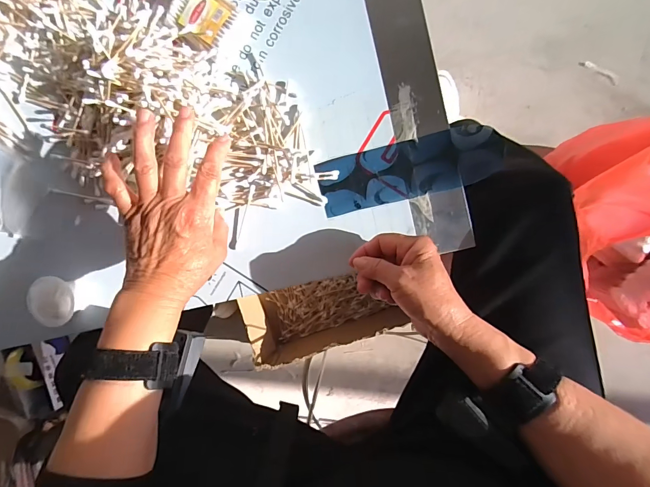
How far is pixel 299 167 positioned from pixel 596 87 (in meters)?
0.790

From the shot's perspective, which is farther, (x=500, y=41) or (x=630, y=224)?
(x=500, y=41)

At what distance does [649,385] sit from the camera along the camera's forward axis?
79.3cm

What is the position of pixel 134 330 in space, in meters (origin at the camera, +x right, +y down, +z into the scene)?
(-0.148, 0.067, 0.279)

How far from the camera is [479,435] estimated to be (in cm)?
30.2

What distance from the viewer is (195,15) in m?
0.369

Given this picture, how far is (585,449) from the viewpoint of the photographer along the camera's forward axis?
0.863ft

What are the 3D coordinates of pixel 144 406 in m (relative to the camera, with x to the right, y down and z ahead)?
(-0.136, 0.122, 0.271)

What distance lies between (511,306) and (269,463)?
28.3 cm

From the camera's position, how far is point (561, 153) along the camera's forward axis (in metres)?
0.673

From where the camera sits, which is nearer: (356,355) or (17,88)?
(17,88)

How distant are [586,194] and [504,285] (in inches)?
13.31

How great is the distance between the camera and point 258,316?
782mm

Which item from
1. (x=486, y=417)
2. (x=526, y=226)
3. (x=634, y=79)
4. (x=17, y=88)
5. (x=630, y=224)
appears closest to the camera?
(x=486, y=417)

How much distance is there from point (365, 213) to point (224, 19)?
9.79 inches

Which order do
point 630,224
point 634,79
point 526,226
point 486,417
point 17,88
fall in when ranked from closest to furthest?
point 486,417 → point 526,226 → point 17,88 → point 630,224 → point 634,79

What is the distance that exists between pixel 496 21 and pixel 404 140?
0.651m

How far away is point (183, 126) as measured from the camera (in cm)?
30.2

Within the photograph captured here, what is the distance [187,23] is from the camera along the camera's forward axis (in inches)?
14.59

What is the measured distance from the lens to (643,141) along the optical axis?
52.2cm

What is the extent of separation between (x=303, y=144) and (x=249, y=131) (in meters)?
0.059

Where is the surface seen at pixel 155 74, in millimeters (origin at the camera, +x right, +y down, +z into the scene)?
(-166, -165, 349)

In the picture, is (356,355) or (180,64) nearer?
(180,64)
